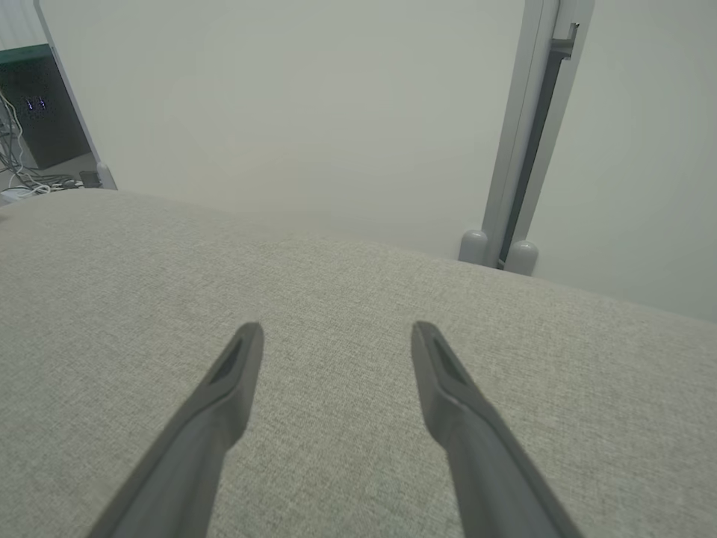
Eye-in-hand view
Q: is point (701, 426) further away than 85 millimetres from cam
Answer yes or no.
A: Yes.
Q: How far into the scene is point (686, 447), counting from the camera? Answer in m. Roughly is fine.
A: 0.15 metres.
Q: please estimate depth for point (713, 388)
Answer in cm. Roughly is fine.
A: 19 centimetres.
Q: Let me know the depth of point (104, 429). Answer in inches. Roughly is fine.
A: 6 inches.
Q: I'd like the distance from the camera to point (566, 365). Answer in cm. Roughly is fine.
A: 19 centimetres.
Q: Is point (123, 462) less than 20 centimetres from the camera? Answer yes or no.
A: Yes.
